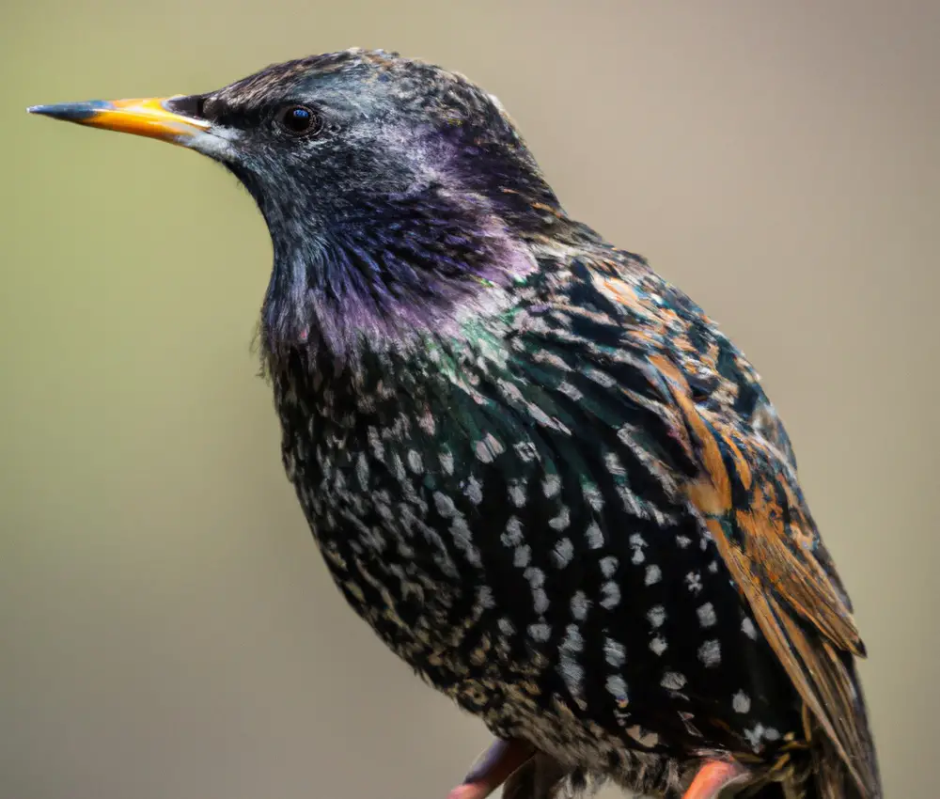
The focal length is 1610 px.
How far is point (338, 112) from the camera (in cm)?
23.3
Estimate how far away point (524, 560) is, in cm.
23.1
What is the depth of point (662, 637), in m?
0.236
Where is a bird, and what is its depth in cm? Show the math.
Pixel: (528, 449)
Endpoints: (252, 74), (791, 798)
Size in pixels = √((791 − 252)² + (798 − 74)²) = 903 px
Real size ≈ 13.2 cm
Depth = focal length × real size / size in pixels = 1610 × 13.2 / 903 = 23.5 cm
